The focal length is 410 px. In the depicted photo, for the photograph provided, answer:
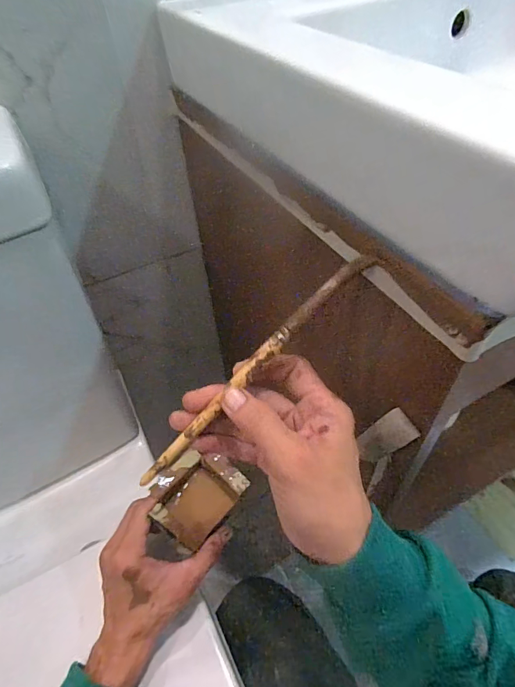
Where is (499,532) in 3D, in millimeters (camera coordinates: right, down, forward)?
(517, 404, 878)

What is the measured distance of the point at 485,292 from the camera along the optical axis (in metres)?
0.198

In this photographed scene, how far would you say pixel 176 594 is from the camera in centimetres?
36.4

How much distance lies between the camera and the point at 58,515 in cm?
51.2

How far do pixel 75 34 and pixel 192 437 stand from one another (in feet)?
1.309

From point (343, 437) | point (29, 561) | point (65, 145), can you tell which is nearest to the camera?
point (343, 437)

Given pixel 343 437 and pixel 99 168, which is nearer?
pixel 343 437

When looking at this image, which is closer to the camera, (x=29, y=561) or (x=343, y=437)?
(x=343, y=437)

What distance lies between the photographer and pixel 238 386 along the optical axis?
26.5 cm

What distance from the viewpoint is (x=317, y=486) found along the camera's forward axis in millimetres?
228

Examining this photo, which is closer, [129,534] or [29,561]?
[129,534]

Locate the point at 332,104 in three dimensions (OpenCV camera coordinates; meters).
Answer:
(0.043, -0.137, 0.237)

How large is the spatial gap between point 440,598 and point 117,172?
2.212 ft

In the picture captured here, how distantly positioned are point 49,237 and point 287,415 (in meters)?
0.415

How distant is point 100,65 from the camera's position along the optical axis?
418 millimetres

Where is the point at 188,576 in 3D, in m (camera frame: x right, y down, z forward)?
(-0.062, 0.209, 0.369)

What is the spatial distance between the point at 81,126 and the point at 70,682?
530mm

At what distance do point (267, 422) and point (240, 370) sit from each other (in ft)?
0.140

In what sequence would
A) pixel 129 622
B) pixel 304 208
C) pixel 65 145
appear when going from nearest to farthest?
1. pixel 304 208
2. pixel 129 622
3. pixel 65 145

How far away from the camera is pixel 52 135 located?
42.9cm

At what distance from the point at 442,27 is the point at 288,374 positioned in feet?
1.346

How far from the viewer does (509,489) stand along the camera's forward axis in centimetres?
92.6

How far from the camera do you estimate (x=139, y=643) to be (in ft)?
1.152
